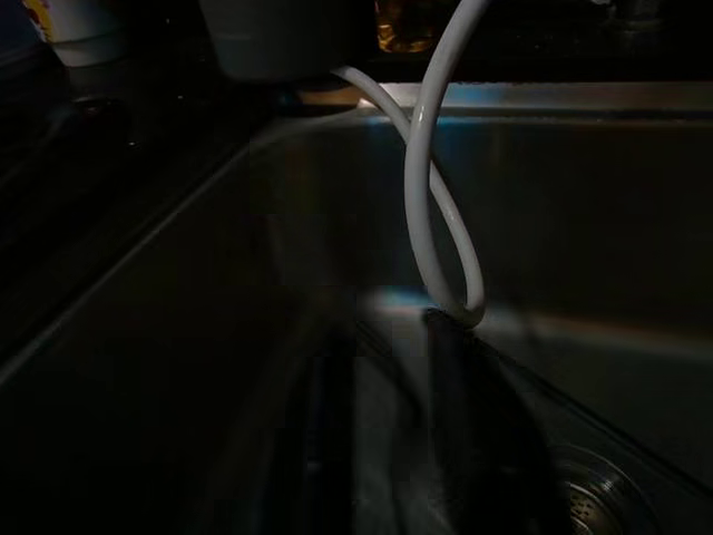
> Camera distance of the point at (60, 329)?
Its depth is about 20.3 centimeters.
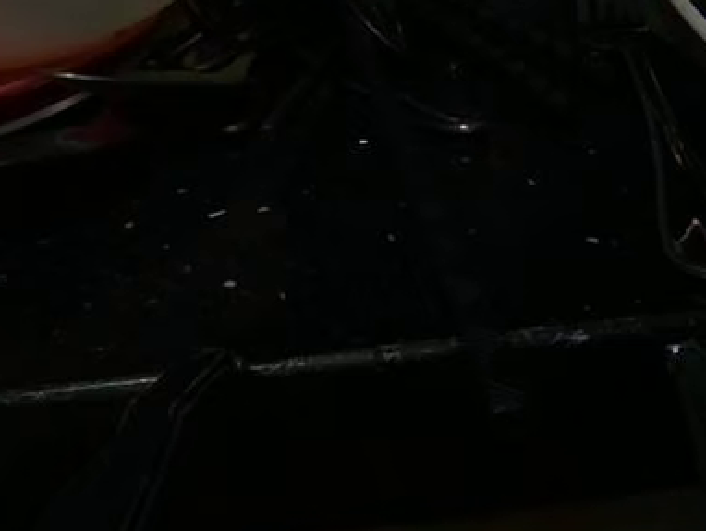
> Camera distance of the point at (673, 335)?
Its depth is about 13.2 centimeters.
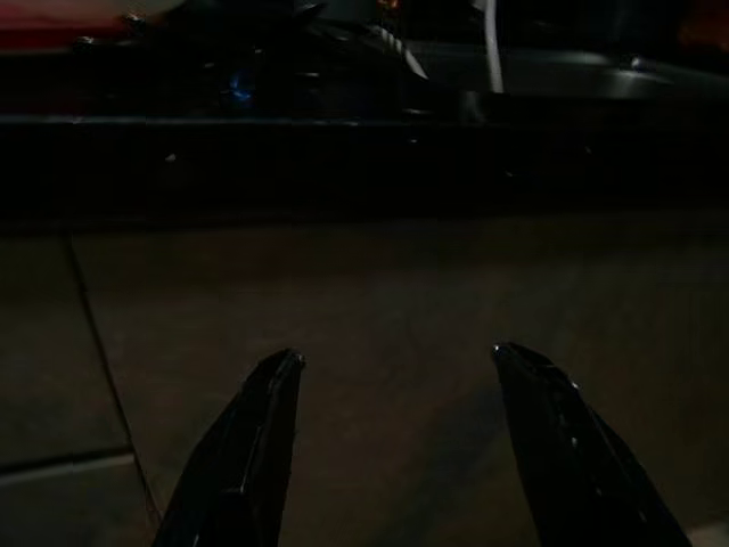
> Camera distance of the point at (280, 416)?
Its depth is about 8.9 centimeters.
